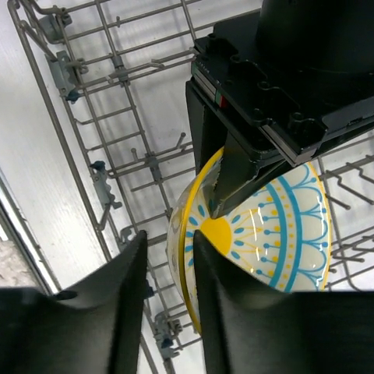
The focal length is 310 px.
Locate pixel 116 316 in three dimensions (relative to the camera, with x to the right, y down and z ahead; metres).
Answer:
(-0.014, 0.026, 0.060)

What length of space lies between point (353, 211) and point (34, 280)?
427 millimetres

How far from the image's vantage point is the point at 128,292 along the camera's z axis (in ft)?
0.258

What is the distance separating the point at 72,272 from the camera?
379 millimetres

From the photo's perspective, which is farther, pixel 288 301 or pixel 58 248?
pixel 58 248

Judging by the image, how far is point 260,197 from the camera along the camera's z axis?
21.9cm

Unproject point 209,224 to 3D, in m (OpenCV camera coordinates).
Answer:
(0.015, 0.026, 0.217)

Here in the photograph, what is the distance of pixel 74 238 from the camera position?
0.373 metres

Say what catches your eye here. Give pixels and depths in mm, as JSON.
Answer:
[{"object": "bowl", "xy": [277, 234], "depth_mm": 215}]

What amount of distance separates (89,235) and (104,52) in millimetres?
216

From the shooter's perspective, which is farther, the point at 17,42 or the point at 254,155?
the point at 17,42

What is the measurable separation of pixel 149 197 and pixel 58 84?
16.3 cm

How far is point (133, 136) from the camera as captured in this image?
1.192ft

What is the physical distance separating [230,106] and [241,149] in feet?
0.063

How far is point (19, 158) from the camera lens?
13.69 inches

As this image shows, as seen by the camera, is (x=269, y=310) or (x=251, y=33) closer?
(x=269, y=310)

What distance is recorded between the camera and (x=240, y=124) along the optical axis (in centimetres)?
13.1

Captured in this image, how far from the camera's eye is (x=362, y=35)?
0.343ft
